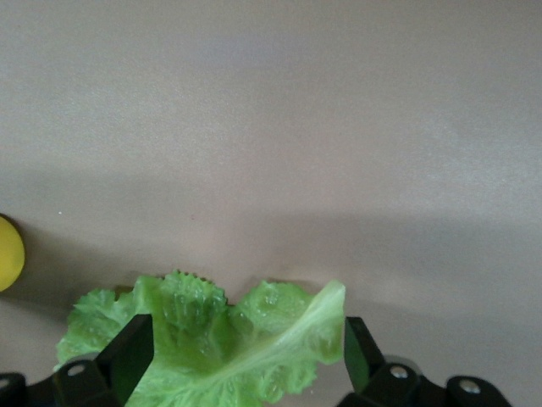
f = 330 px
In which lateral direction, left or right, does the ruffled green lettuce leaf at (221,340) sit relative to the gripper? Answer in a sentence.
Answer:
I'm going with left.
